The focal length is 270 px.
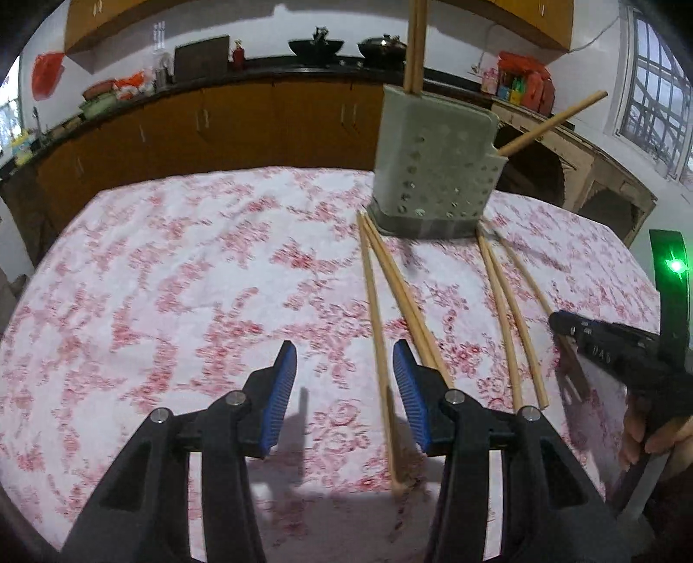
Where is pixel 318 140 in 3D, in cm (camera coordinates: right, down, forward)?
(-14.0, -73.4, 123.7)

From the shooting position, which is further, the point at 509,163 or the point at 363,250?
the point at 509,163

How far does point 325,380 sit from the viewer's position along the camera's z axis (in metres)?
0.159

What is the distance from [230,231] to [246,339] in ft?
0.431

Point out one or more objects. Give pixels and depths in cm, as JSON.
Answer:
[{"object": "floral-cloth tabletop", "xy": [173, 268], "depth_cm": 21.0}, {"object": "grey perforated plastic utensil holder", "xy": [433, 160], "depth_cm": 20.7}]

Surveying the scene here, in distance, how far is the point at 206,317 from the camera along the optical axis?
18.0cm

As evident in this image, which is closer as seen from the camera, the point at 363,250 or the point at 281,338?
the point at 281,338

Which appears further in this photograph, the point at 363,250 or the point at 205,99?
the point at 205,99

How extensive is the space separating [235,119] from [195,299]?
1.296 meters

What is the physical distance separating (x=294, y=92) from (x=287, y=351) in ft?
4.385

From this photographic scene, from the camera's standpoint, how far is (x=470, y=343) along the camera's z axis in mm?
186

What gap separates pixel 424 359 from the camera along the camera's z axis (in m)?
0.169

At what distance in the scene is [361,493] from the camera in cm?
11.1

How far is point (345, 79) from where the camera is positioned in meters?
1.003

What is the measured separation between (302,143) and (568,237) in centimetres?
126.2

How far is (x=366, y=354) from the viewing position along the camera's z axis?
0.175m

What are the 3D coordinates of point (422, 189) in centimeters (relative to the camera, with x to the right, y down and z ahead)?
(7.2, -8.7, 23.0)

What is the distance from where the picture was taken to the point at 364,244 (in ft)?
0.827
